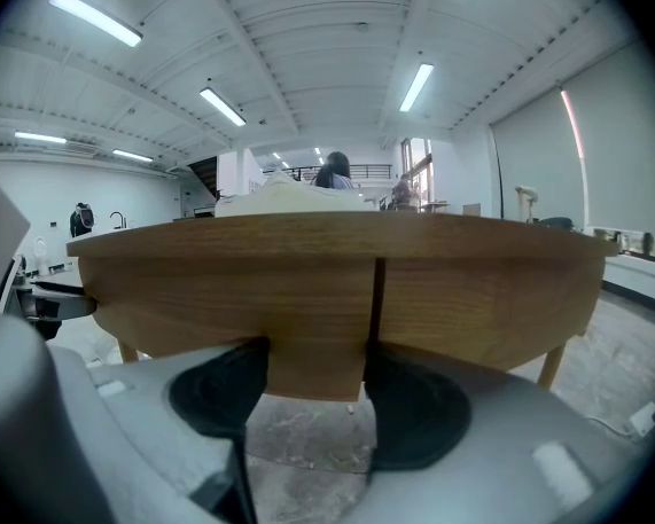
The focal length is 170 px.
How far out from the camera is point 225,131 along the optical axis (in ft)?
10.185

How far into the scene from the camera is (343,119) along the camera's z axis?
3.223m

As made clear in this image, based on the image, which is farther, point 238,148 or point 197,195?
point 197,195

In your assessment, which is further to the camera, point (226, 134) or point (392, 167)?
point (392, 167)

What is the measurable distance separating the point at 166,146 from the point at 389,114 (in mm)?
5449

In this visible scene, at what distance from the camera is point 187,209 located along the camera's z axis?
4.980m

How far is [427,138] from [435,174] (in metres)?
1.385

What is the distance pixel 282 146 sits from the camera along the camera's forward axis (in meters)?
4.456

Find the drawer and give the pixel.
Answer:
(233, 295)

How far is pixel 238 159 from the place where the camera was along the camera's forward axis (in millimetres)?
3644

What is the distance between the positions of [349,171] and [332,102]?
104.18 inches

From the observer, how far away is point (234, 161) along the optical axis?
420.1 centimetres

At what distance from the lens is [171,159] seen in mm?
3439

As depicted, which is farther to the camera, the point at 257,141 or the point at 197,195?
the point at 197,195

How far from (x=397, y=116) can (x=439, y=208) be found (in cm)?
248.0

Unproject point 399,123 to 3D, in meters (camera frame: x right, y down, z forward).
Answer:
(1.725, -3.173, 3.210)

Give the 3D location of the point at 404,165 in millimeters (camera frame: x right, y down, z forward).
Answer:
(2919, -3561, 5722)

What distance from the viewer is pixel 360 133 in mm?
3452
